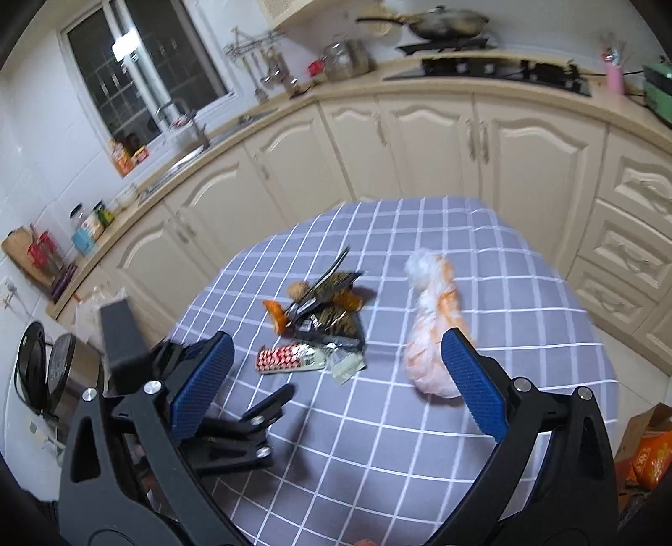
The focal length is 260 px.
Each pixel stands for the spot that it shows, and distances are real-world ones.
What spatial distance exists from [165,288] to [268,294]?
100.7cm

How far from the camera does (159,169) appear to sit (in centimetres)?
124.0

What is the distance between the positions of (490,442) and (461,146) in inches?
32.85

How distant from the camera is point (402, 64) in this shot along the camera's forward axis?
1.145 meters

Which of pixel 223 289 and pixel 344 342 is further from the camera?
pixel 223 289

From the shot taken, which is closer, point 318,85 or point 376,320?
point 376,320

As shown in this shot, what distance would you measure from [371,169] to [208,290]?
1.015 meters

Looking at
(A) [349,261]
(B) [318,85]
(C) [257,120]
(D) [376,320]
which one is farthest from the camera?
(B) [318,85]

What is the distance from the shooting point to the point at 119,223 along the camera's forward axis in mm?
869

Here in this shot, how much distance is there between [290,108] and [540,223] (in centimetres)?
114.7

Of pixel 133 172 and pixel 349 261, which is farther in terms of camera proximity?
pixel 133 172

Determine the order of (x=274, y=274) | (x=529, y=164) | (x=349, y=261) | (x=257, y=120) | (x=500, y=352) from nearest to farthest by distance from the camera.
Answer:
(x=500, y=352) → (x=349, y=261) → (x=274, y=274) → (x=529, y=164) → (x=257, y=120)

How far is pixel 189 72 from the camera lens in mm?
1139

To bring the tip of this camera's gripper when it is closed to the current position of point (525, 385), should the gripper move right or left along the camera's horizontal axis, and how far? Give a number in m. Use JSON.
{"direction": "right", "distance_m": 0.063}

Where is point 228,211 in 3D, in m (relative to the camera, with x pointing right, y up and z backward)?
(-0.498, 0.216, -1.098)

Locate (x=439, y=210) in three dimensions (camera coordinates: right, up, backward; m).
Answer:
(0.138, 0.067, -0.331)

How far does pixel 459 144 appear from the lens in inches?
28.68

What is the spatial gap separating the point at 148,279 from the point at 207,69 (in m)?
1.361

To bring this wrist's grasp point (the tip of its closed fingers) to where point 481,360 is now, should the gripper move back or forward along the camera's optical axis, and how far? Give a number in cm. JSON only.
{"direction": "back", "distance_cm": 4.6}

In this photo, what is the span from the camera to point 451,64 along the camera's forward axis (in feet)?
2.131

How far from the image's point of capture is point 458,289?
0.240m

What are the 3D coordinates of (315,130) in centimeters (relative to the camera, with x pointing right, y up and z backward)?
(-11.4, 64.8, -119.0)

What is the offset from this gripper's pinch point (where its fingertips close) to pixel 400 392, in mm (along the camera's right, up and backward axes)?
(52, -76, -64)

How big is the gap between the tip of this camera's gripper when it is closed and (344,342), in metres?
0.108

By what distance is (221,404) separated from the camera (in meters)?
0.235

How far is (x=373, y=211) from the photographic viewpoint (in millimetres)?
380

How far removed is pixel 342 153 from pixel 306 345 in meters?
1.219
